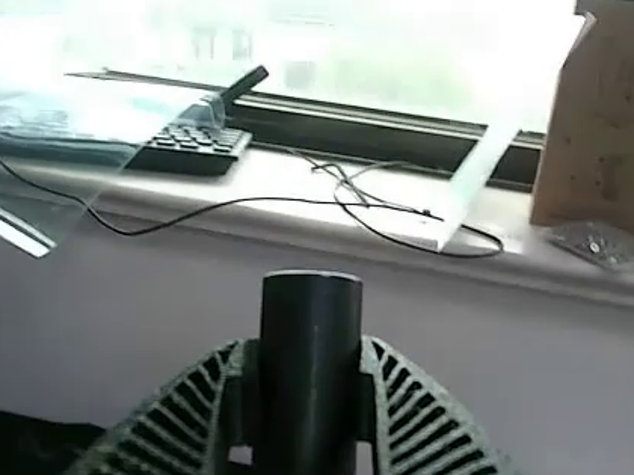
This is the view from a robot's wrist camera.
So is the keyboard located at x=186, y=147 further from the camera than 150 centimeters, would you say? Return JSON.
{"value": false}

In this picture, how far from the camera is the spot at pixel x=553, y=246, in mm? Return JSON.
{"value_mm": 550}

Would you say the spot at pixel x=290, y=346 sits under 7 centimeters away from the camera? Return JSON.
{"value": false}

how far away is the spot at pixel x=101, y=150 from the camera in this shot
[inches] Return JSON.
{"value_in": 24.0}

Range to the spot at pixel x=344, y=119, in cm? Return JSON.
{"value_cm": 75.9}

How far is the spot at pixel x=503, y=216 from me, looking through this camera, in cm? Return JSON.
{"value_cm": 61.2}

